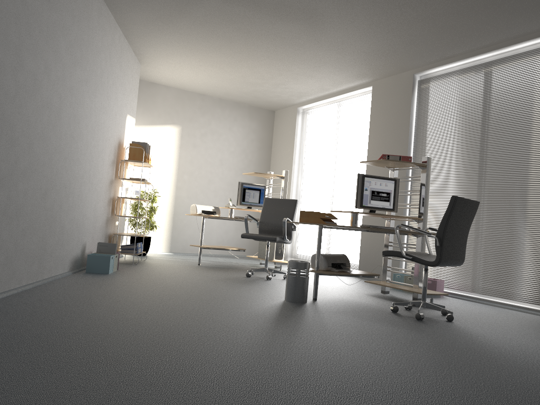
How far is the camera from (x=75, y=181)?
4.77m

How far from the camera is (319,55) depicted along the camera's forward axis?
6.25 metres

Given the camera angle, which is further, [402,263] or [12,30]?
[402,263]

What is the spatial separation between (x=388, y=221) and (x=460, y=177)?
44.8 inches

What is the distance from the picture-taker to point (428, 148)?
6214 millimetres

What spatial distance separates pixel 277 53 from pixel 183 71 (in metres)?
1.89

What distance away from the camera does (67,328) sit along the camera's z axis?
2652mm

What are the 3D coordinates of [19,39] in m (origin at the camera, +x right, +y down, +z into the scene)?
(-1.78, -1.16, 3.32)

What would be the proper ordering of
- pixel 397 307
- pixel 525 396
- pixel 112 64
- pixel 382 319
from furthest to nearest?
pixel 112 64 → pixel 397 307 → pixel 382 319 → pixel 525 396

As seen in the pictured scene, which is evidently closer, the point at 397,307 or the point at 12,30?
the point at 12,30

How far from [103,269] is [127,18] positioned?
9.76 ft

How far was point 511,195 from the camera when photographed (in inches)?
204

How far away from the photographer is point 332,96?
7.99 metres

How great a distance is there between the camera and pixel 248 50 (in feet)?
20.7

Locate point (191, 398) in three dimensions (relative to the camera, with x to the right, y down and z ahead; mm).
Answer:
(-301, 749, 1787)

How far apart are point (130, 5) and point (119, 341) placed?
4.09 meters

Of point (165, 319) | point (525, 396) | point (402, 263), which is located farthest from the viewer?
point (402, 263)

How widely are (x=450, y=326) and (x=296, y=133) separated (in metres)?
5.71

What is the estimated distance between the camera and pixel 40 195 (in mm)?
3936

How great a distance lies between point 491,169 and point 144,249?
17.0 ft

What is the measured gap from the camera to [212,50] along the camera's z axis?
21.1 feet

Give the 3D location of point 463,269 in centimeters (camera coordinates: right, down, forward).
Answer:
(232, 81, 560)

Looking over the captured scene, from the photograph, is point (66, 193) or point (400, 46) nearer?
point (66, 193)
